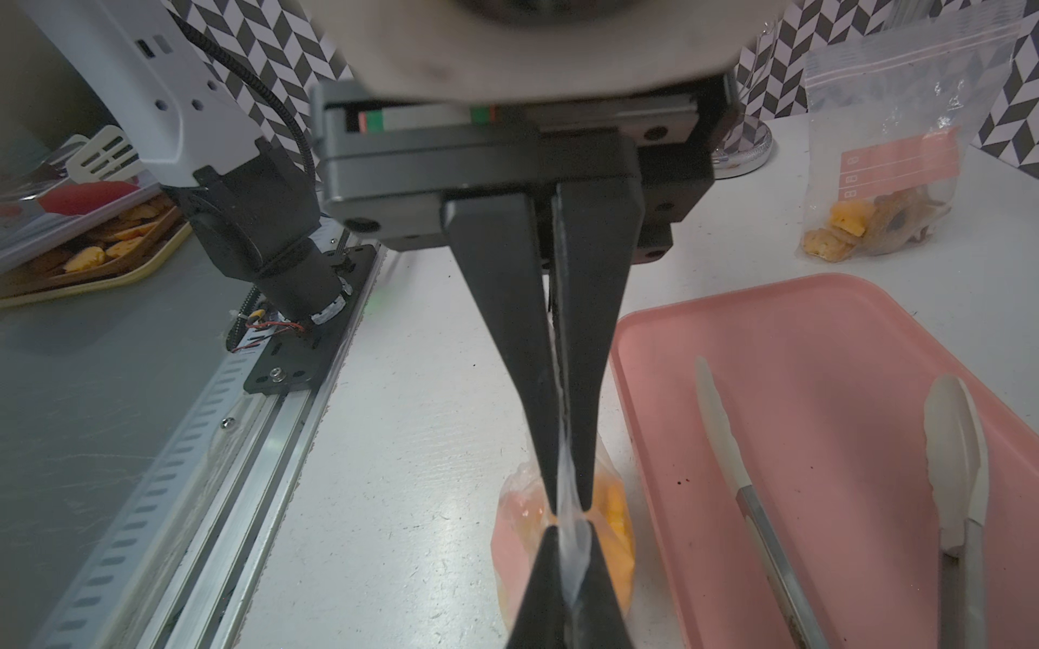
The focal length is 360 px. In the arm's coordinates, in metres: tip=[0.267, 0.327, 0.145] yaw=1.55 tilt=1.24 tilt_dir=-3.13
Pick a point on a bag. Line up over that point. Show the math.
Bag: at (903, 88)
Going straight down, the gripper lands at: (570, 632)
Gap right in the picture ≈ 0.281 m
Gap up in the picture ≈ 0.307 m
Picture right, in the arm's axes = (cos(yaw), sin(yaw)) = (cos(1.55), sin(1.55)) = (0.021, 1.000)
Picture up, in the arm's axes = (-sin(yaw), cos(yaw)) = (-1.000, 0.021)
Move = gap right × picture right + gap up × picture up = 0.281 × (0.021, 1.000) + 0.307 × (-1.000, 0.021) = (-0.301, 0.287) m
Goal = tip + move = (0.267, 0.327) + (-0.301, 0.287) = (-0.034, 0.614) m
Length of the move = √((-0.301)² + 0.287²) = 0.416 m
Lined up already (within 0.02 m)? 0.416 ≥ 0.02, so no
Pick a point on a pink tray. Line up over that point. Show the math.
Pink tray: at (828, 363)
Going straight down, the gripper lands at: (570, 632)
Gap right in the picture ≈ 0.198 m
Gap up in the picture ≈ 0.149 m
Picture right, in the arm's axes = (cos(yaw), sin(yaw)) = (cos(1.55), sin(1.55)) = (0.021, 1.000)
Picture up, in the arm's axes = (-sin(yaw), cos(yaw)) = (-1.000, 0.021)
Move = gap right × picture right + gap up × picture up = 0.198 × (0.021, 1.000) + 0.149 × (-1.000, 0.021) = (-0.145, 0.201) m
Goal = tip + move = (0.267, 0.327) + (-0.145, 0.201) = (0.122, 0.528) m
Length of the move = √((-0.145)² + 0.201²) = 0.248 m
Lined up already (within 0.02 m)? 0.248 ≥ 0.02, so no
